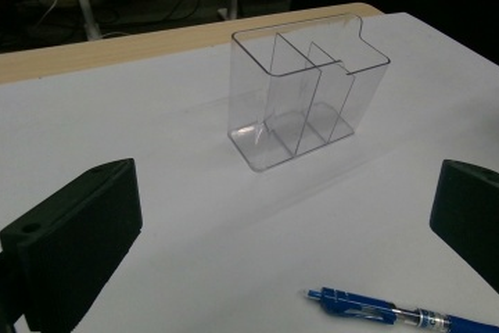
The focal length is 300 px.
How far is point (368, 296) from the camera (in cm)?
21.4
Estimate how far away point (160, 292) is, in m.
0.200
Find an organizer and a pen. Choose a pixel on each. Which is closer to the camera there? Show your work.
Organizer: pixel (305, 104), depth ≈ 23.4 cm
Pen: pixel (394, 317), depth ≈ 19.9 cm
Comparison: 19.9 < 23.4
Answer: pen
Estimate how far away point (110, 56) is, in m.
0.394
